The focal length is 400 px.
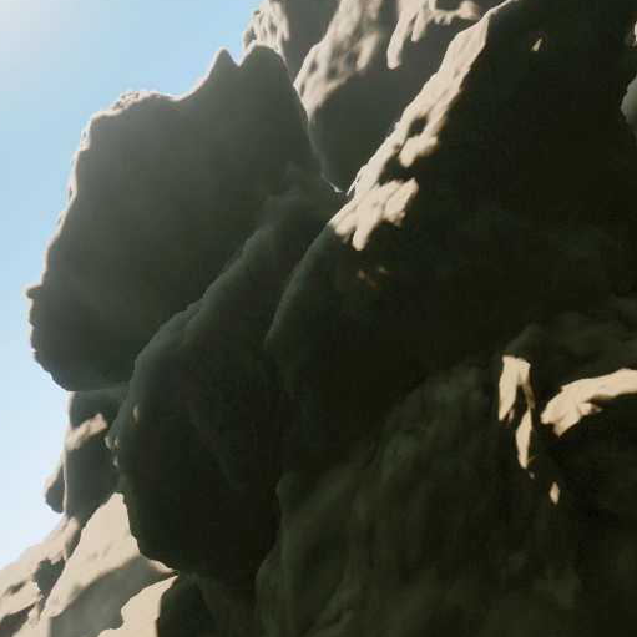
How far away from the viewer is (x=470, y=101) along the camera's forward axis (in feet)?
65.8

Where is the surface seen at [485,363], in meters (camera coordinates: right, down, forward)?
(7.72, 2.00, 18.66)

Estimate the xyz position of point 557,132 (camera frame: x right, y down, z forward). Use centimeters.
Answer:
(1191, -931, 1923)

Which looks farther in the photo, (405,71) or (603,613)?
(405,71)

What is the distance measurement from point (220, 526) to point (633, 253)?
30.8 meters

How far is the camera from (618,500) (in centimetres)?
1371

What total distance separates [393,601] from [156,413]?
17.9 m

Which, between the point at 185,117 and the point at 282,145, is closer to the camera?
the point at 185,117

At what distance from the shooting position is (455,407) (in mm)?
17762

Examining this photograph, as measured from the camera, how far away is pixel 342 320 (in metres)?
23.5

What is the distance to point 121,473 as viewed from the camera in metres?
28.3

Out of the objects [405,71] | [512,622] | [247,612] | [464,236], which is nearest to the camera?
[512,622]

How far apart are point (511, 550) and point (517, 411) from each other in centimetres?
482

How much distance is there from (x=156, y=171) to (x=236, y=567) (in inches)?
1421

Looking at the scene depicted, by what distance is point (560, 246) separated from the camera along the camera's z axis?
18.7 meters

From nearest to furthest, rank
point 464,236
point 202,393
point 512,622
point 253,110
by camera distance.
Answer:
point 512,622, point 464,236, point 202,393, point 253,110

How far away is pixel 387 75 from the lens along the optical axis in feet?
232

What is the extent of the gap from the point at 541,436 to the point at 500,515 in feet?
11.2

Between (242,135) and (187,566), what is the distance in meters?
43.0

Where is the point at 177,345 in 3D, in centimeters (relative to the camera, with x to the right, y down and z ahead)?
(-1007, 184, 2869)

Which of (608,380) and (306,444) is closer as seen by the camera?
(608,380)

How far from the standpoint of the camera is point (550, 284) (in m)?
18.2

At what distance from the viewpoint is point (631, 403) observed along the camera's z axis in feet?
43.8
